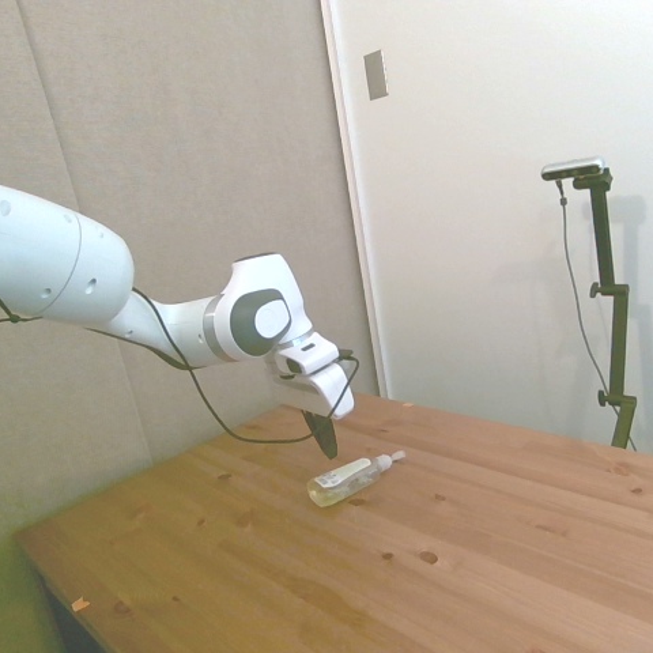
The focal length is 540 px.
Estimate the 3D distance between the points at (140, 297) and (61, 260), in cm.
21.6
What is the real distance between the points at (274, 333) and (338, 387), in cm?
12.4
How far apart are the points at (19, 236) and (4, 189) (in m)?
0.048
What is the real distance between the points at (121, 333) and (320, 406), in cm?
28.5
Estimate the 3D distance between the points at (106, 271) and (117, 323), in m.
0.149
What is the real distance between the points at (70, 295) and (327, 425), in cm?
45.0
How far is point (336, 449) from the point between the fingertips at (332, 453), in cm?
1.1
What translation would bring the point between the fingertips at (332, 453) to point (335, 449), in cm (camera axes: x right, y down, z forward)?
0.5, -0.8, -0.6
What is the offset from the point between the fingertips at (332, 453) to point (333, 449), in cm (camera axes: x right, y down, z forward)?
0.3, -0.9, -0.8
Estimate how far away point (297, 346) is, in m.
0.797
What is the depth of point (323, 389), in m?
0.768
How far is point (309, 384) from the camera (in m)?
0.809
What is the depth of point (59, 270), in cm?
48.5
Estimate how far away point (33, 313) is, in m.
0.511
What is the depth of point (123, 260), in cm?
54.2
